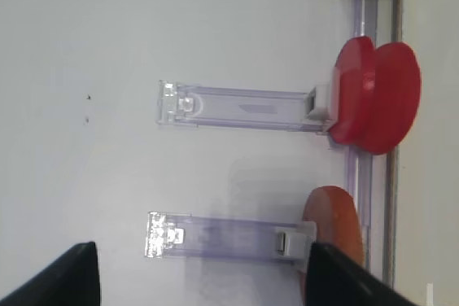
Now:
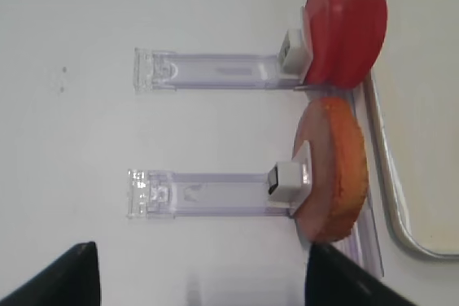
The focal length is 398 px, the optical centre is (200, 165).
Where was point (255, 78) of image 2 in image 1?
[280, 119]
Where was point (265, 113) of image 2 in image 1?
[284, 158]
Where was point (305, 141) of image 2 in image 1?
[312, 221]
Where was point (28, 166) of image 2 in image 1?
[57, 199]
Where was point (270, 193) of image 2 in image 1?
[278, 253]
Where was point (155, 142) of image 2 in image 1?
[175, 182]
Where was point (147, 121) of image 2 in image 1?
[168, 160]
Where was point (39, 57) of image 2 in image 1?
[65, 83]
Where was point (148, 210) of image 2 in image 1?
[164, 250]
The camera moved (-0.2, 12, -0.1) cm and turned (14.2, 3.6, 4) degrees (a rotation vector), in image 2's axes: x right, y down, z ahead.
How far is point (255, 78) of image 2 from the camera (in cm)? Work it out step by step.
Same point in image 1: (280, 119)
Lens distortion: small
With the camera's turn undone = (280, 119) rotated by (-14.2, -3.6, -4) degrees = (254, 213)
Parallax in y = 213 - 78 = 135 px
Pixels from centre = 213 - 165 = 48 px
Depth = (focal length * move down - pixels from centre * move ahead) / parallax = (398 * 12 - 48 * (-0.1)) / 135 = (4776 - (-4.8)) / 135 = 4780.8 / 135 = 35.4 cm
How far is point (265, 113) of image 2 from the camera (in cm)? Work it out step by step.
Same point in image 1: (284, 158)
Lens distortion: small
With the camera's turn undone = (284, 158) rotated by (-14.2, -3.6, -4) degrees = (263, 253)
Parallax in y = 253 - 113 = 140 px
Pixels from centre = 253 - 165 = 88 px
Depth = (focal length * move down - pixels from centre * move ahead) / parallax = (398 * 12 - 88 * (-0.1)) / 140 = (4776 - (-8.8)) / 140 = 4784.8 / 140 = 34.2 cm
